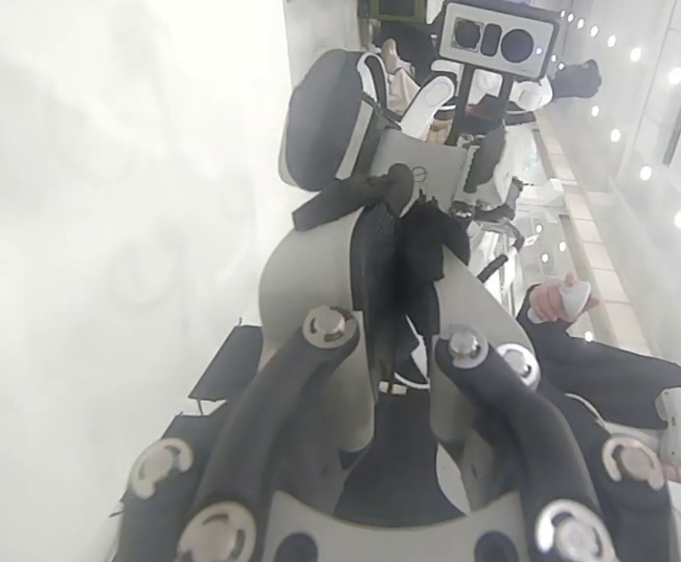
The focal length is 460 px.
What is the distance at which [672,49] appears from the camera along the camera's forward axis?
4.67 m

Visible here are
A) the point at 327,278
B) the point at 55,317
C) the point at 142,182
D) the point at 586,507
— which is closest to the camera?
the point at 586,507

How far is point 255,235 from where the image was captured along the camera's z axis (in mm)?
526

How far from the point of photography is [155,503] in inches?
3.05

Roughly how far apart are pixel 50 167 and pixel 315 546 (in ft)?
0.89

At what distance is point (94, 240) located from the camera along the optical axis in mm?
309

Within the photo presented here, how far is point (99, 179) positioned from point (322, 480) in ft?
0.90

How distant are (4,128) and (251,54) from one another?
27.0cm

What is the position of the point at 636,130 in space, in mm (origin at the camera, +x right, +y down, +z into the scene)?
(3737, -1897, 5183)

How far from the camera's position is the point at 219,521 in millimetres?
69

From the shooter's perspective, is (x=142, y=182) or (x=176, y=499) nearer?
(x=176, y=499)

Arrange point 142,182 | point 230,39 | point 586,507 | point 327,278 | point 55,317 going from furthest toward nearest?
point 230,39 → point 142,182 → point 55,317 → point 327,278 → point 586,507

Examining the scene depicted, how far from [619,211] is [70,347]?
628.8 cm

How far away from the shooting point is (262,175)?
51.8 cm

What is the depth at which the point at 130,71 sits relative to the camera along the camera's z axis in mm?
310

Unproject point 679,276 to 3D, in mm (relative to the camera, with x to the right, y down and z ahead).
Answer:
(3720, -49, 4626)

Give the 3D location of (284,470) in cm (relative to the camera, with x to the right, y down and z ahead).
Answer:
(-0.8, 2.9, 8.1)

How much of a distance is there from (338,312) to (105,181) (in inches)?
10.44

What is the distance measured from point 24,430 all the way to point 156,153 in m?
0.18

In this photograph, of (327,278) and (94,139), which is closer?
(327,278)

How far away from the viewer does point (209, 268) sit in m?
0.44

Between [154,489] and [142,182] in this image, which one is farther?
[142,182]

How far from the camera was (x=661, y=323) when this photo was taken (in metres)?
4.56
